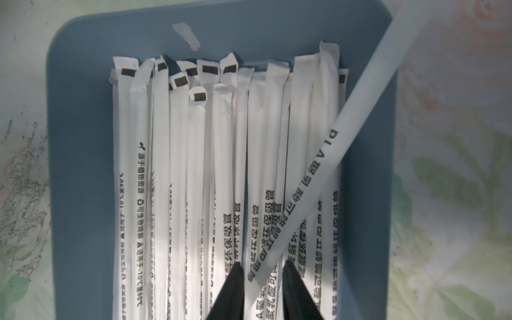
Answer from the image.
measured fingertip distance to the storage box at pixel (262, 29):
5 in
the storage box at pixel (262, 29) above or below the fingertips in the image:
above
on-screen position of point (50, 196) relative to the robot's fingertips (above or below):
above
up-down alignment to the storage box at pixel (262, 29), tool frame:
up 4 in
